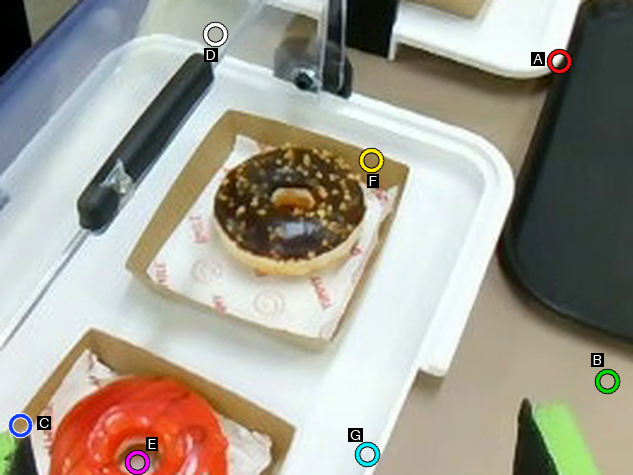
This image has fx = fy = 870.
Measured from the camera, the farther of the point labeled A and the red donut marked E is the point labeled A.
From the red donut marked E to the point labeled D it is 0.218 metres.
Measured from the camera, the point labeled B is 0.506 metres away.
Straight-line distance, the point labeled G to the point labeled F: 0.196 metres.
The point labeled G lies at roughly 0.463 metres from the camera.
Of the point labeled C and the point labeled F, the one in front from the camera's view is the point labeled C.
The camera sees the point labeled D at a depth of 0.402 metres.
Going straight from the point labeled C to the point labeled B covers 0.338 metres.
